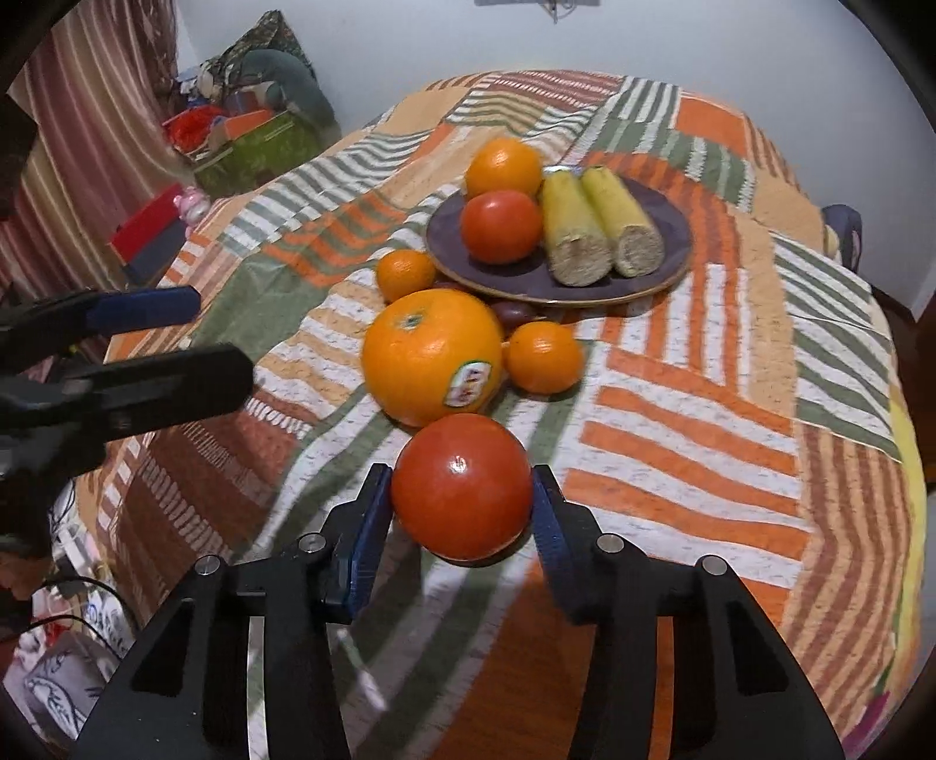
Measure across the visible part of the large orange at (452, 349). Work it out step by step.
Physical size ~ 5.9 cm
Edge pixels: (363, 375), (503, 335)
Size in the image = sqrt((503 - 363)**2 + (375 - 335)**2) = 146 px
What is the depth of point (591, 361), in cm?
16.3
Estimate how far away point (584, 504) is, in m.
0.119
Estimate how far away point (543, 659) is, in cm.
8.7
